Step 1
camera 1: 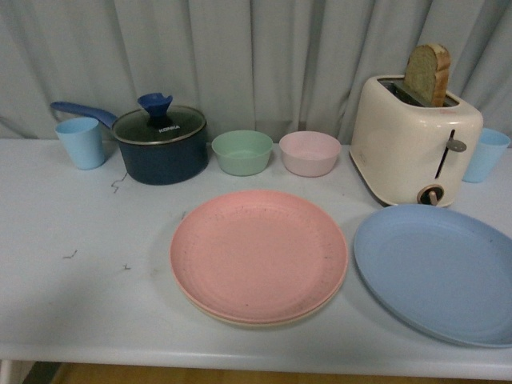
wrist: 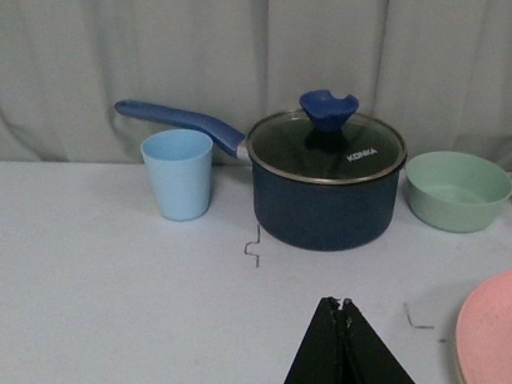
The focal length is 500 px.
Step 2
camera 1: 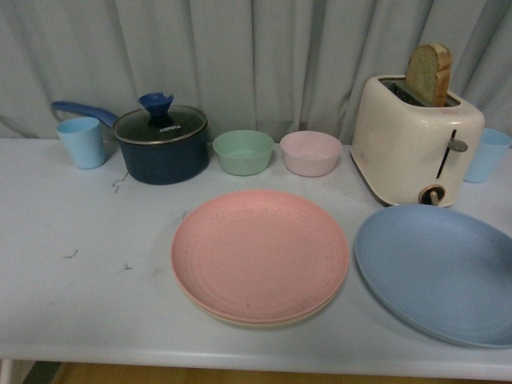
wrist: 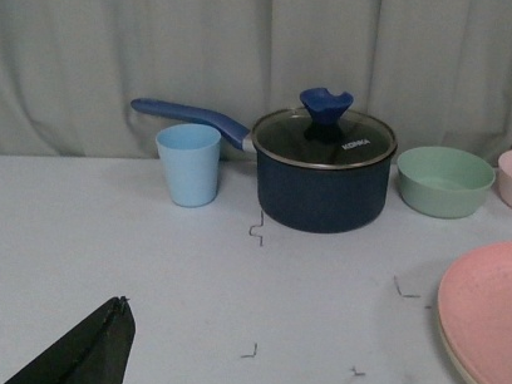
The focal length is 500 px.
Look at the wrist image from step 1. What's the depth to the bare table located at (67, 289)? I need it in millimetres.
487

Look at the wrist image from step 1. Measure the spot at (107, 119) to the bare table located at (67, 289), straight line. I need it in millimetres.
227

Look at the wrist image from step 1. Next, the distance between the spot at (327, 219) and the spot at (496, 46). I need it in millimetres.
282

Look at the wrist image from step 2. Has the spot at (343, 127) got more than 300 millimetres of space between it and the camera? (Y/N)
Y.

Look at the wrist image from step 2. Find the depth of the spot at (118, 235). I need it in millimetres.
580

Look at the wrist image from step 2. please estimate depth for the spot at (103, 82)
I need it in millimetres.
644

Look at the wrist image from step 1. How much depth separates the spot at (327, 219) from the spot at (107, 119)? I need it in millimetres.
126

